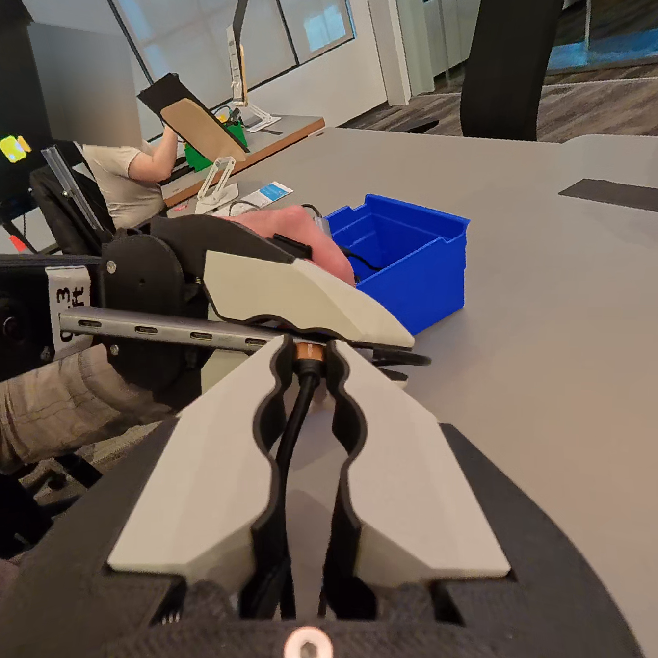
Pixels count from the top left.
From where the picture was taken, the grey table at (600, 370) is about 347 millimetres away.
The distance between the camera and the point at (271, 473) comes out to 76 millimetres.
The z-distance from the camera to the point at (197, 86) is 4545 millimetres.
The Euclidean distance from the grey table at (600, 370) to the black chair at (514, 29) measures 1121 millimetres.
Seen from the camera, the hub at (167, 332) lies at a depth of 155 millimetres.
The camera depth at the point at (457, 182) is 801 millimetres.
